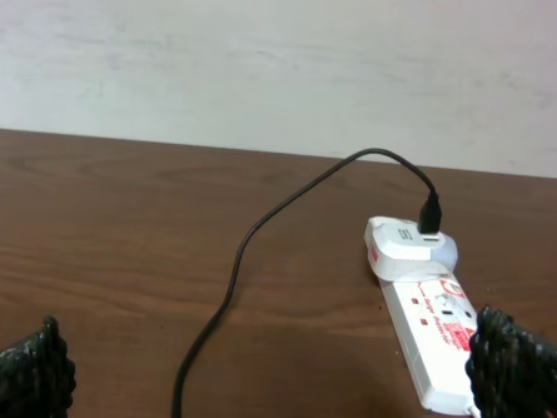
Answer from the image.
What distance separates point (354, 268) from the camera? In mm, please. 388 mm.
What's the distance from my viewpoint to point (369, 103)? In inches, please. Depth: 23.0 in.
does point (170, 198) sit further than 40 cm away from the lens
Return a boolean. True
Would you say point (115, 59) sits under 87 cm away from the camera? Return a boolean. True
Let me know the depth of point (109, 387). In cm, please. It's roughly 25.5 cm from the lens.
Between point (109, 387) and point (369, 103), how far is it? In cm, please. I get 48.5 cm.
